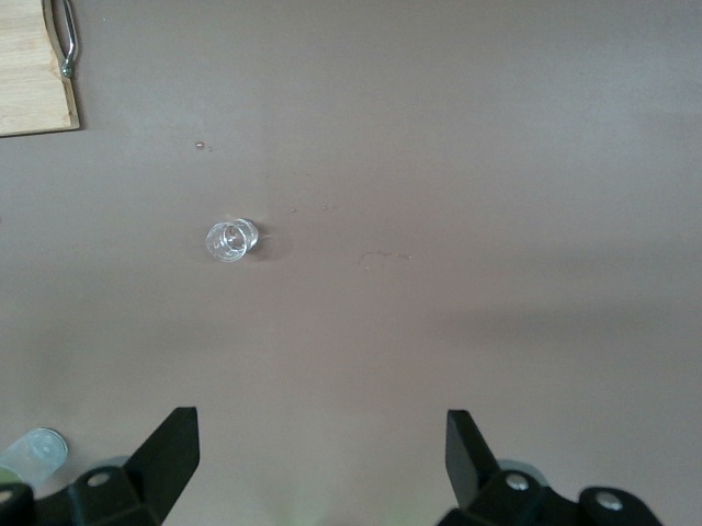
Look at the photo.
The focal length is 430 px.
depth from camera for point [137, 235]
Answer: About 574 millimetres.
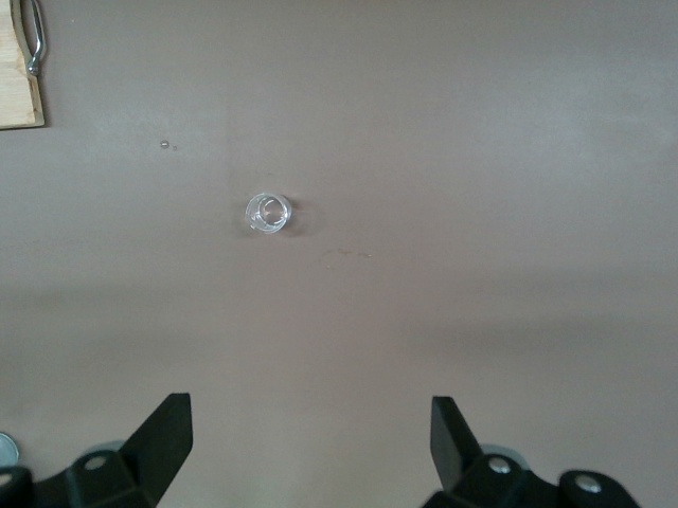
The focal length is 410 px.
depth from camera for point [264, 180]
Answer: About 542 millimetres.
